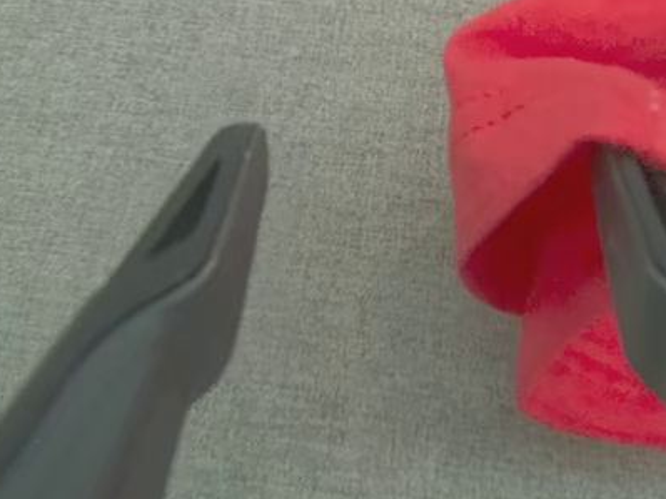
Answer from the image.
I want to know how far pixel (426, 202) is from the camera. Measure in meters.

0.195 m

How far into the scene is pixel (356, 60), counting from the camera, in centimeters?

20.8 cm

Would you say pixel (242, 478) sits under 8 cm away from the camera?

no

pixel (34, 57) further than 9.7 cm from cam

yes

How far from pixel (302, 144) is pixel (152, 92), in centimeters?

4.2 cm

